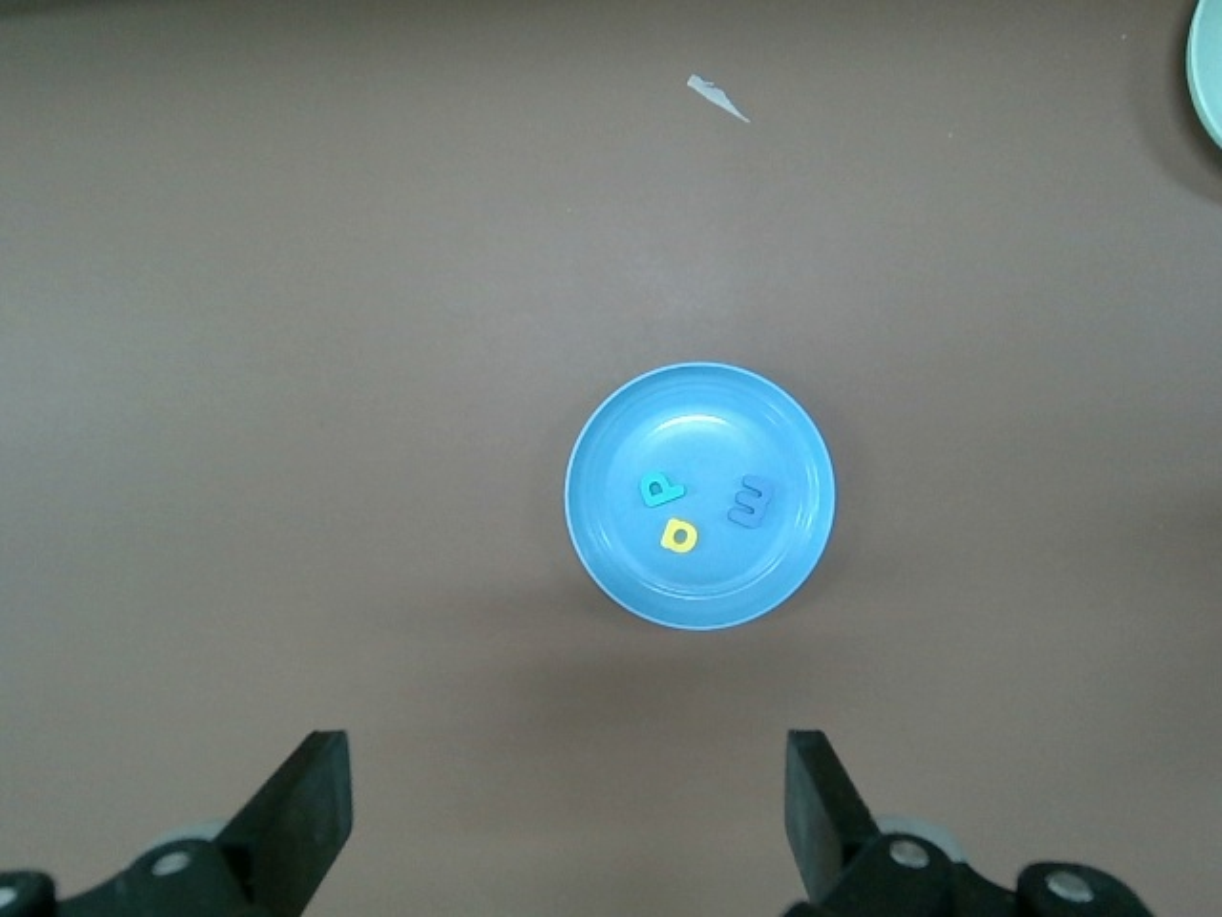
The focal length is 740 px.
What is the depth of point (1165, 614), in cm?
55.8
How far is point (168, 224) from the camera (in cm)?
56.6
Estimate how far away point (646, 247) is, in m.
0.554
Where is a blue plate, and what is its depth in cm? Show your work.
Location: (697, 486)
Endpoints: (566, 496), (833, 496)
Size in pixels = 833 - 566 = 267 px
Actual size ~ 19.5 cm
Depth = focal length * actual size / size in pixels = 740 * 19.5 / 267 = 54.0 cm
